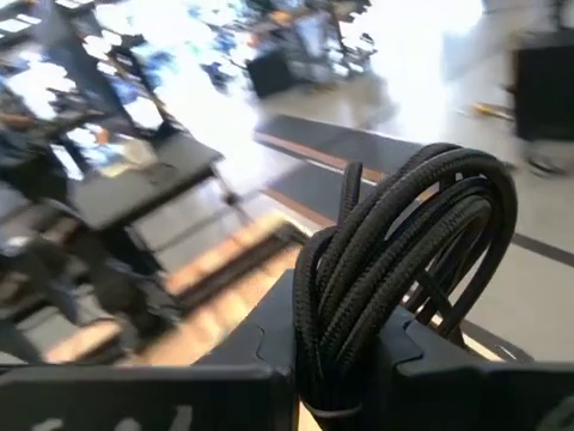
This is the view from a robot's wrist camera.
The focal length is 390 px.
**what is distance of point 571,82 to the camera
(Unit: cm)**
The depth is 209.8 cm.

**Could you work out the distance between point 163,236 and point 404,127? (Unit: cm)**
My estimate is 216.0 cm.

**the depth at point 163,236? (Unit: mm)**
3083 mm or so.

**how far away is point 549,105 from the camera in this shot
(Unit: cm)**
Looks like 223.8 cm.

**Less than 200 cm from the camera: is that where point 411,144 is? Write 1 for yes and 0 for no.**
0

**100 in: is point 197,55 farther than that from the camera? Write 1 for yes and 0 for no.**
1

